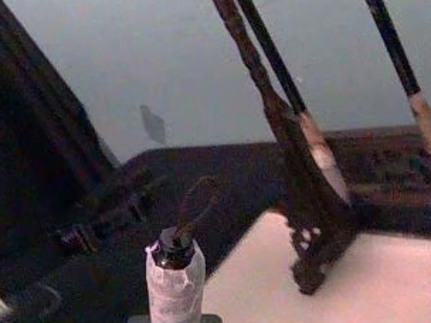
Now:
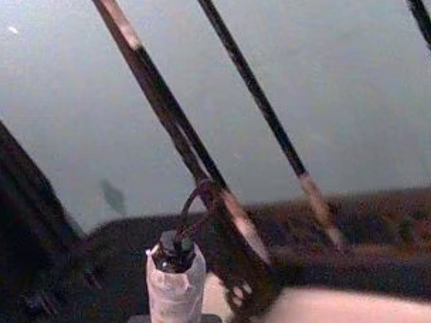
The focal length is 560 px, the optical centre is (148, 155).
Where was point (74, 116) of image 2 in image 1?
[112, 31]
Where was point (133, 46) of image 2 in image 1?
out of view
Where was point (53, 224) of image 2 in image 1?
[85, 150]
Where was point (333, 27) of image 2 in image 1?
out of view
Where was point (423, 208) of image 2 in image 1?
out of view
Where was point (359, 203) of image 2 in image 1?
out of view
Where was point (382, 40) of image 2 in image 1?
out of view
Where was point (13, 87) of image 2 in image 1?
out of view
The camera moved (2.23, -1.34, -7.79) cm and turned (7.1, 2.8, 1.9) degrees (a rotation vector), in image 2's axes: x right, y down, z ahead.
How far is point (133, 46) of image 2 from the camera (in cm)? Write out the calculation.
In image 1: out of view, so can't triangulate
Estimated depth ≈ 42.7 cm
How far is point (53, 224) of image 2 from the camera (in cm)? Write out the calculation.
In image 1: (85, 150)
Lens distortion: small
Without the rotation = (85, 150) rotated by (-7.1, -2.8, -1.9) degrees = (58, 222)
Shift in x = 58 - 53 = 5 px, too small to triangulate
Estimated depth ≈ 113.3 cm
